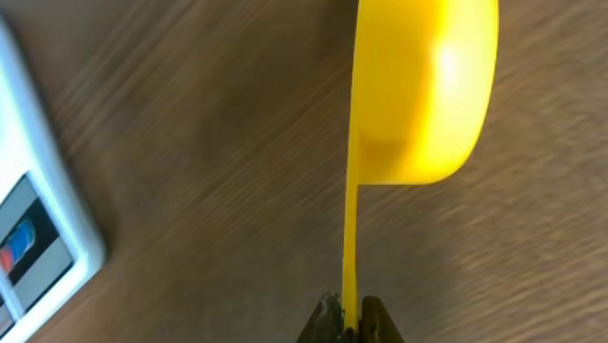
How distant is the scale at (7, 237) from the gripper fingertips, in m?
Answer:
0.249
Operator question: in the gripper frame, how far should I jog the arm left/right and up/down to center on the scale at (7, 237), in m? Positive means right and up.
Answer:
(-0.195, -0.077)
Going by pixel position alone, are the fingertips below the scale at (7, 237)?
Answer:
yes
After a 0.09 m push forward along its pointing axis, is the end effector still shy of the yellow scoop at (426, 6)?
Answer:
no
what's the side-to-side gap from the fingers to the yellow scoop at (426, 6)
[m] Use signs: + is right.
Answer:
0.016
